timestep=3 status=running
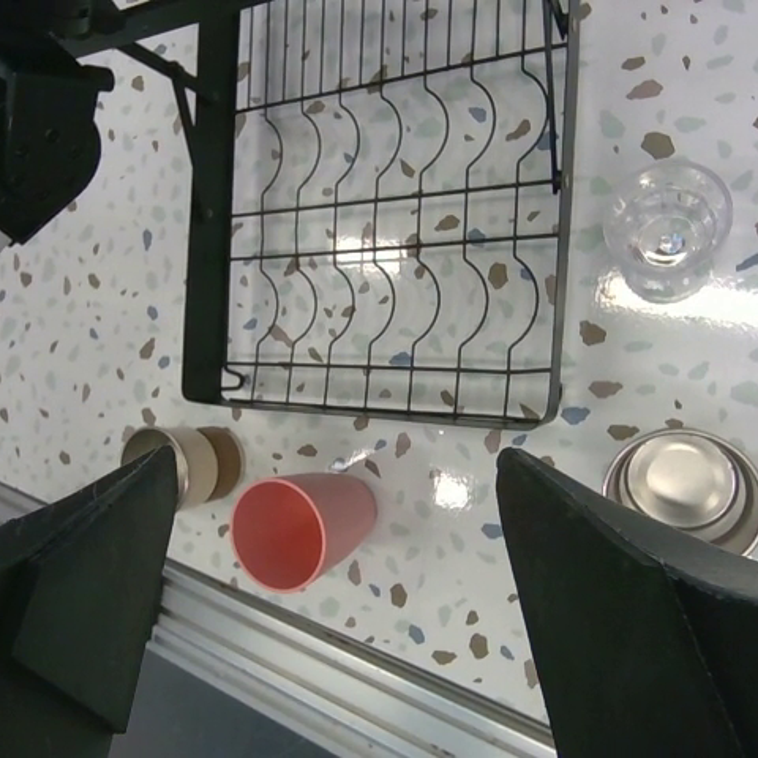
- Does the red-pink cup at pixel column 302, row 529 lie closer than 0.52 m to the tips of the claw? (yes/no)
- Yes.
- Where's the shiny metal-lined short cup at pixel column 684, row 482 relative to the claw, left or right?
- Pretty sure it's right.
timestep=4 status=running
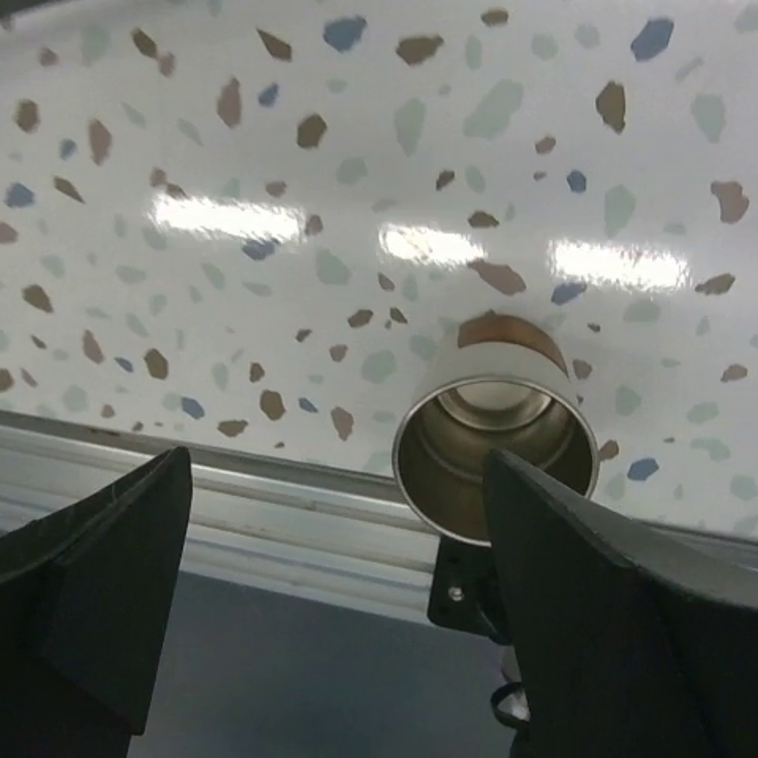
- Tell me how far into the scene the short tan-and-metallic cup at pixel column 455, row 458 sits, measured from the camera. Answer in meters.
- I'd say 0.296 m.
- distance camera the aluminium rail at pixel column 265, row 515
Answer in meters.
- Estimated at 0.382 m.
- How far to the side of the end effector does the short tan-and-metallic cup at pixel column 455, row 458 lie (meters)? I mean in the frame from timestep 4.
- That's 0.056 m to the right.
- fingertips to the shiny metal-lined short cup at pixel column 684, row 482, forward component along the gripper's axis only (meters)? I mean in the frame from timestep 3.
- Roughly 0.125 m.
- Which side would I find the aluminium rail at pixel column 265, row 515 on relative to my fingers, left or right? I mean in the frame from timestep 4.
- The answer is left.
